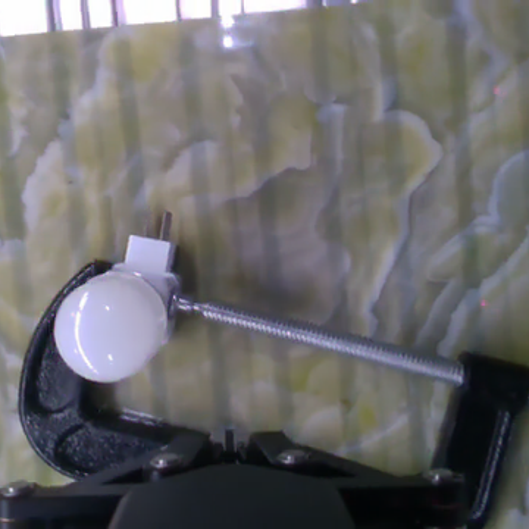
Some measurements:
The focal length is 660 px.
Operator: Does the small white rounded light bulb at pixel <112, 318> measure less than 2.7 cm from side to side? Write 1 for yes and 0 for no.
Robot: 0
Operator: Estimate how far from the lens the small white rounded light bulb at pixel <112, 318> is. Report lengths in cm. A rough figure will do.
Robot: Approx. 32 cm
